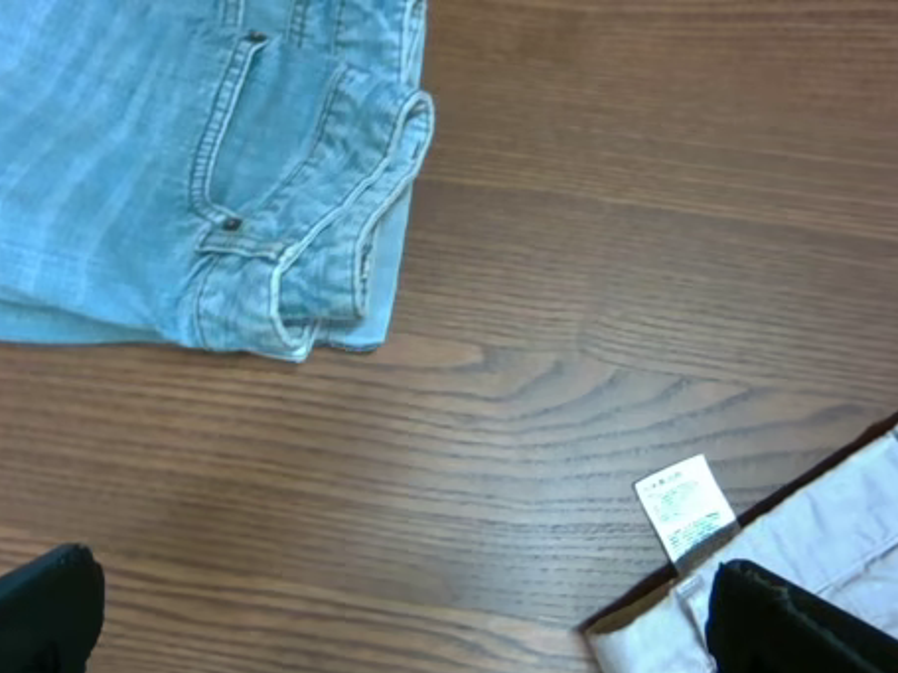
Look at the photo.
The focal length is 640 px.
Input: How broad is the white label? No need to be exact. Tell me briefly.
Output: Maybe 0.03 meters.
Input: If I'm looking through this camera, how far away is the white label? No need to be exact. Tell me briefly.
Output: I'd estimate 0.30 meters.
